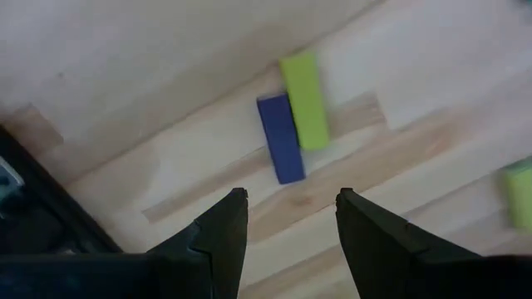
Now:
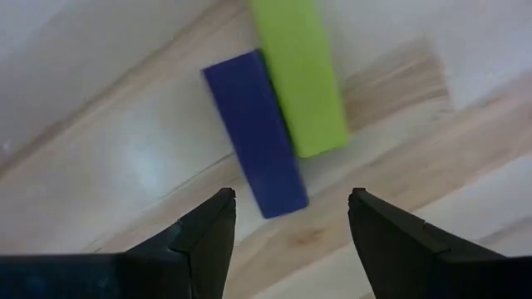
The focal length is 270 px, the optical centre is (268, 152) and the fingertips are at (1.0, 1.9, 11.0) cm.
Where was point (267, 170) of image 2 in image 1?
[284, 157]
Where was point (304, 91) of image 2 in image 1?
[307, 115]
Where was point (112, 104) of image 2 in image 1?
[201, 115]
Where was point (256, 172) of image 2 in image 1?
[278, 157]
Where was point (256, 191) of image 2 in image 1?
[277, 167]
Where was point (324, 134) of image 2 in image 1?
[316, 138]
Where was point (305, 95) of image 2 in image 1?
[307, 117]
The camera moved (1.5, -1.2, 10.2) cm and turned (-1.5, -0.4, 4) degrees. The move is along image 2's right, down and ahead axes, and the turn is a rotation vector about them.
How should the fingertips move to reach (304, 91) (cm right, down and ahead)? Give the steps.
Same point in image 1: (307, 115)
Lens distortion: small, but the shift is too small to rely on once the turn is undone
Estimated depth ≈ 10.8 cm
Right of the camera = (x - centre x) · depth / focal length = (304 - 268) · 10.8 / 270 = 1.4 cm
Down from the camera = (y - centre y) · depth / focal length = (91 - 152) · 10.8 / 270 = -2.4 cm
From the fingertips = (right, down, depth) - fingertips = (1.4, -2.4, 10.8) - (1.0, 1.9, 11.0) = (0.4, -4.3, -0.2) cm
Between the fingers? no
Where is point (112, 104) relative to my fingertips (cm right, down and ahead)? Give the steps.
Same point in image 1: (201, 115)
Lens distortion: small
Without the rotation = (201, 115) rotated by (1.5, 0.4, -4) degrees = (200, 113)
Shift in x = 200 - 112 = 88 px
Pixels from centre = 200 - 268 = -68 px
Depth = (focal length · move right - pixels from centre · move ahead) / shift = (270 · 1.5 - (-68) · 10.2) / 88 = (405 - (-693.6)) / 88 = 1098.6 / 88 = 12.5 cm
Right of the camera = (x - centre x) · depth / focal length = (112 - 268) · 12.5 / 270 = -7.2 cm
Down from the camera = (y - centre y) · depth / focal length = (104 - 152) · 12.5 / 270 = -2.2 cm
From the fingertips = (right, down, depth) - fingertips = (-7.2, -2.2, 12.5) - (1.0, 1.9, 11.0) = (-8.2, -4.1, 1.5) cm
Between the fingers? no
